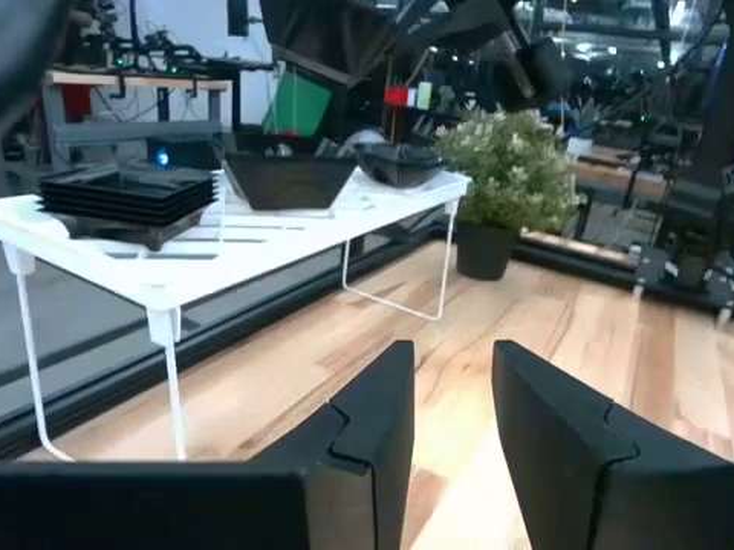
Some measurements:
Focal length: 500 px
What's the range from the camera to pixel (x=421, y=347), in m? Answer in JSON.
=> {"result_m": 0.474}
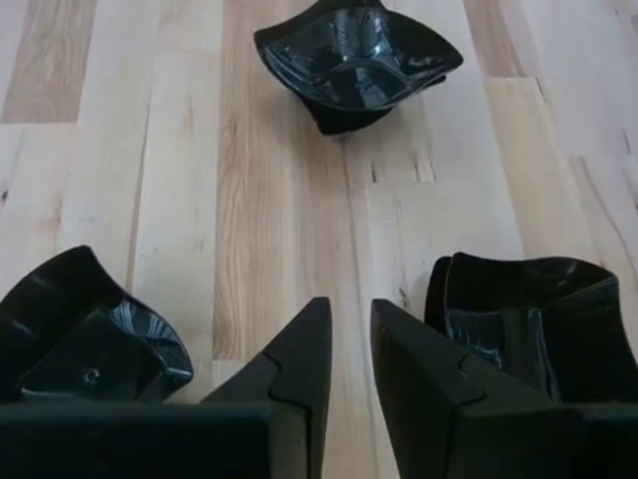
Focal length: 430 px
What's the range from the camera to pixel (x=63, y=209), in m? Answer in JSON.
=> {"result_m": 0.242}
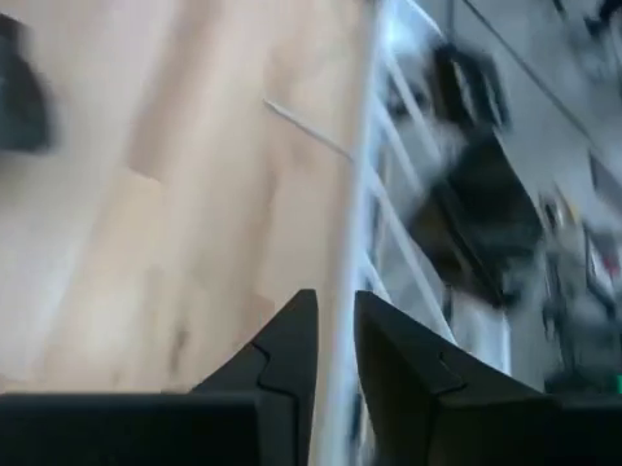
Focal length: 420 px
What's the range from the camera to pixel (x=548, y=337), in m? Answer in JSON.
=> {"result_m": 2.695}
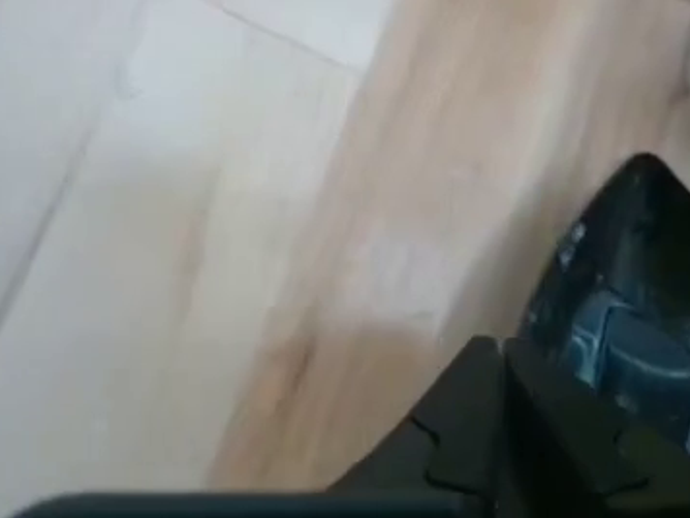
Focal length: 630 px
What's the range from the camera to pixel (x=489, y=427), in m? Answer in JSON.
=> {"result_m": 0.071}
